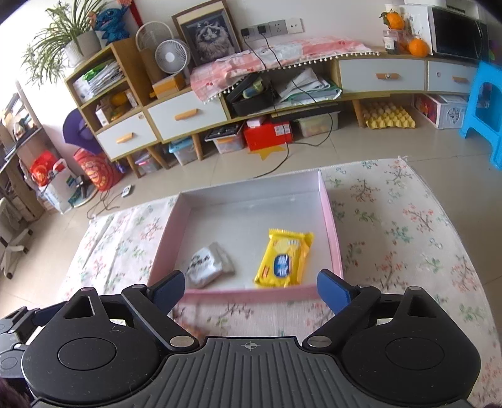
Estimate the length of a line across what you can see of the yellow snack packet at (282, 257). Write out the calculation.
Real size ≈ 5.4 cm
Endpoints: (265, 252), (304, 264)
Size in pixels = √((304 - 265)² + (264 - 252)²) = 41 px
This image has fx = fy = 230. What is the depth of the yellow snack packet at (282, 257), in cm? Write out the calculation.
Distance = focal length × real size / size in pixels = 230 × 5.4 / 41 = 30.3 cm
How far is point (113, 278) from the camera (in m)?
0.376
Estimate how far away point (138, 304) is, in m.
0.074
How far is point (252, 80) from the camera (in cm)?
88.4
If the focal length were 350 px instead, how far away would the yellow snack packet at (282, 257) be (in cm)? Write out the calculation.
Distance = focal length × real size / size in pixels = 350 × 5.4 / 41 = 46.1 cm
